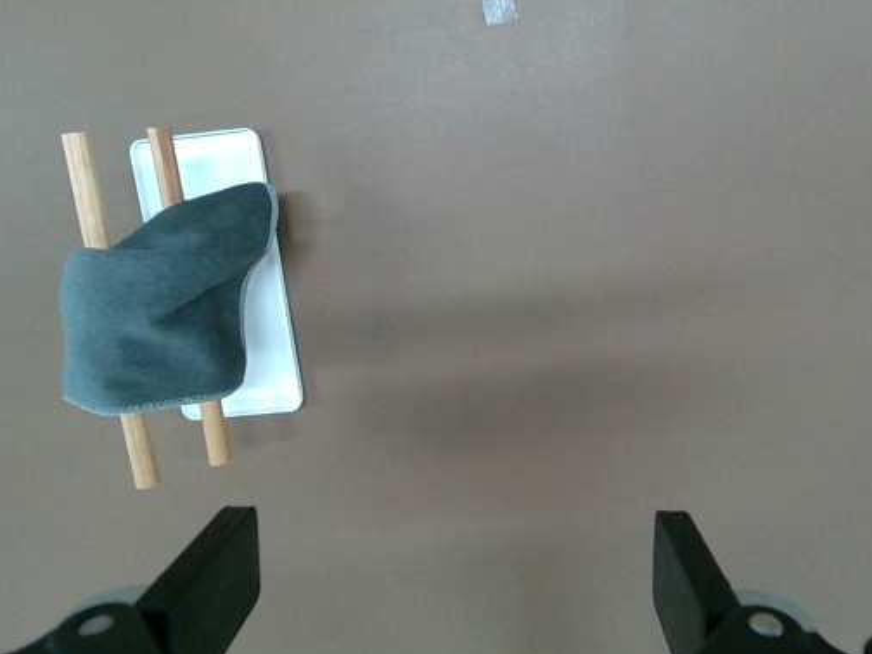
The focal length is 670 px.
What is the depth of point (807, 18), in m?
0.51
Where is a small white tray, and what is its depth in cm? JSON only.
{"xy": [217, 161], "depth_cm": 54.1}
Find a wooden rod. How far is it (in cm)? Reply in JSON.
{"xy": [75, 144], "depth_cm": 41.7}
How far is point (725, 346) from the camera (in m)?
0.56
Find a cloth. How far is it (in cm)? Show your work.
Location: (153, 305)
Opposite edges: (167, 209), (175, 405)
Size in the image = √((175 − 167)² + (405 − 209)²) = 196 px
Actual size ≈ 13.2 cm
Distance from the camera = focal length × actual size / size in the image = 670 × 13.2 / 196 = 45.1 cm
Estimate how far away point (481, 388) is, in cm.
57.3
